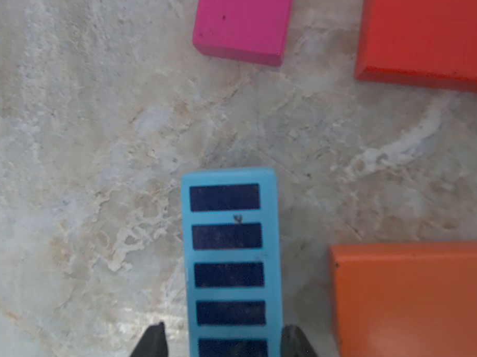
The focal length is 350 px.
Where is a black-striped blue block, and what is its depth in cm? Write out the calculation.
Pixel: (229, 267)
Opposite edges: (186, 273), (280, 269)
Size in the image = √((280 - 186)² + (273 - 269)²) = 94 px
Physical size ≈ 2.8 cm
Depth = focal length · physical size / size in the image = 350 · 2.8 / 94 = 10.4 cm
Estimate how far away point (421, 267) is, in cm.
10.0
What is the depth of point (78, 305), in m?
0.13
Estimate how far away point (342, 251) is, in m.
0.11
